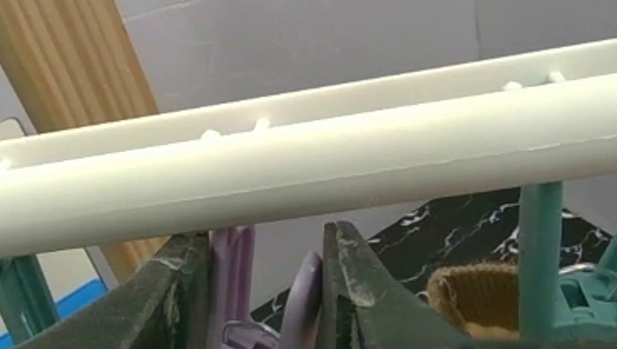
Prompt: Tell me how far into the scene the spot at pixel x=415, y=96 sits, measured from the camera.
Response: Around 12.7 centimeters

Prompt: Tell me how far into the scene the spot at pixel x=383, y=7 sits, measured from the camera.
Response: Around 70.7 centimeters

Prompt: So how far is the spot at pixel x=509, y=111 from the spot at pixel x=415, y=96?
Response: Around 1.8 centimeters

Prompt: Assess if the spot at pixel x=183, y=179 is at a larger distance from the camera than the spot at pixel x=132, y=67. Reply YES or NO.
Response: NO

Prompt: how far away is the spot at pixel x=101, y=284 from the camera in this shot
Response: Around 62.2 centimeters

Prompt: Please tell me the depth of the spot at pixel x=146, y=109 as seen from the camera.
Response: Around 29.7 centimeters

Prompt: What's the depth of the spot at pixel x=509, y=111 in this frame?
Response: Around 11.5 centimeters

